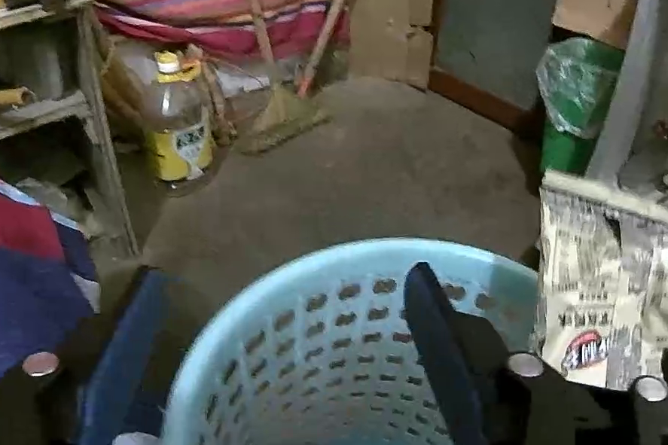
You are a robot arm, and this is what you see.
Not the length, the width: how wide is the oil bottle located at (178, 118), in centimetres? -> 15.5 cm.
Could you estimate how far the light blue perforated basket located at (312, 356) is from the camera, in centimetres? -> 28.8 cm.
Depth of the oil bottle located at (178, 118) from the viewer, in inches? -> 41.6 in.
